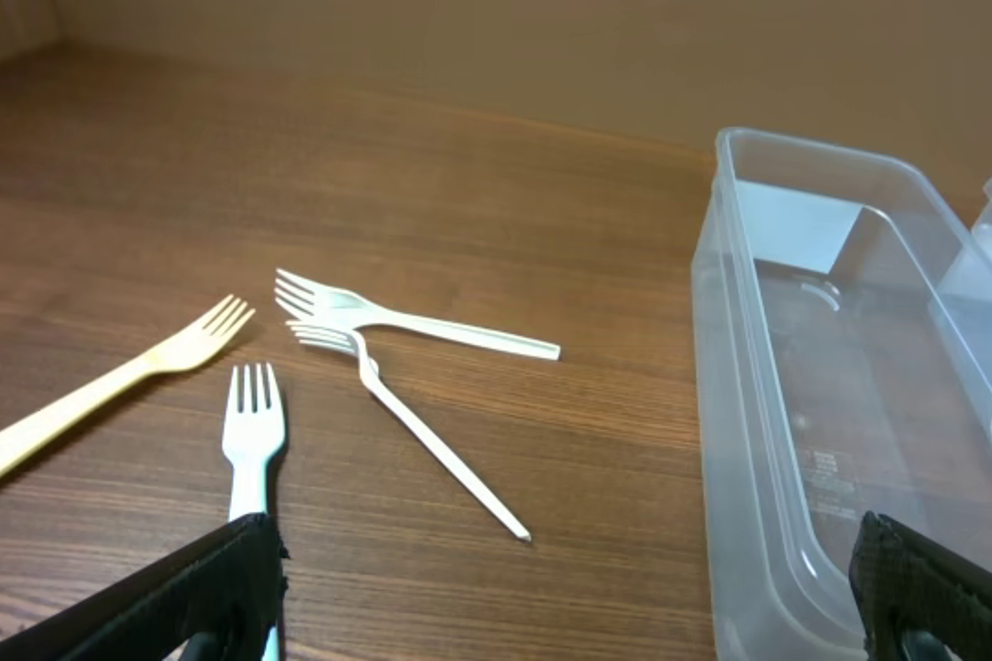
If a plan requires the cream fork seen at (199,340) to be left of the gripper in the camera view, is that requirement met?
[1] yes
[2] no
[1] yes
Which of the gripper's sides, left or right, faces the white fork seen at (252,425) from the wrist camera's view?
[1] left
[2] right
[1] left
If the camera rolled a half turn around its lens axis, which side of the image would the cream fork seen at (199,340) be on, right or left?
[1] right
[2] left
[1] right
